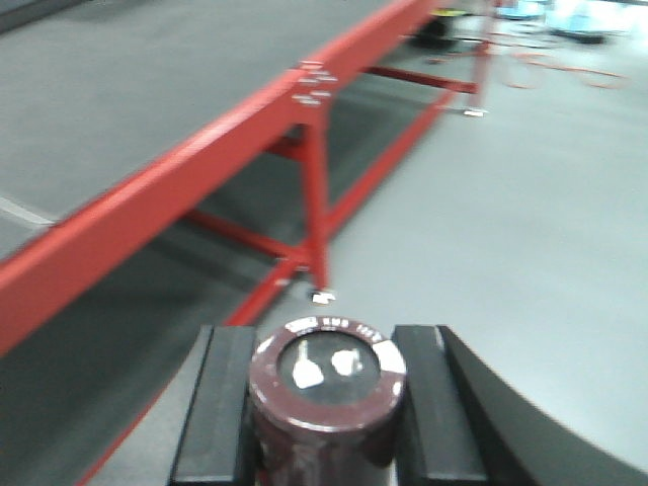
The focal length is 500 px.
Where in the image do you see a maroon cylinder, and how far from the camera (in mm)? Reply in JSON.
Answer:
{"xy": [326, 396], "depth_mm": 98}

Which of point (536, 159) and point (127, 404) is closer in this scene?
point (127, 404)

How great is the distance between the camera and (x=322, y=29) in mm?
1071

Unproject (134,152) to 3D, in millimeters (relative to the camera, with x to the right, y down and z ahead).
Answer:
(-307, -120, 819)

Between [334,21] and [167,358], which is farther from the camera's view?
[167,358]

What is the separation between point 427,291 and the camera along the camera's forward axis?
155.5 cm

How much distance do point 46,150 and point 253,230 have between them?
99.8 centimetres

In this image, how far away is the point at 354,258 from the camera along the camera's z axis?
65.96 inches

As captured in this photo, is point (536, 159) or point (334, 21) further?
point (536, 159)

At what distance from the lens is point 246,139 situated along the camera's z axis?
0.886 metres

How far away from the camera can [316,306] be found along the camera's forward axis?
1.518 m

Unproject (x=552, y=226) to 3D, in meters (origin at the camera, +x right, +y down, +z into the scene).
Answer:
(0.799, 0.001, 1.759)

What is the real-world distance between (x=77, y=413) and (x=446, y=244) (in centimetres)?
119.8

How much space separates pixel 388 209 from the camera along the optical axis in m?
1.866

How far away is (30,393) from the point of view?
52.56 inches

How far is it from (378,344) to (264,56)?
107.9 centimetres

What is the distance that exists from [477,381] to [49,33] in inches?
58.79

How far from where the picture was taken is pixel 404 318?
147.7cm
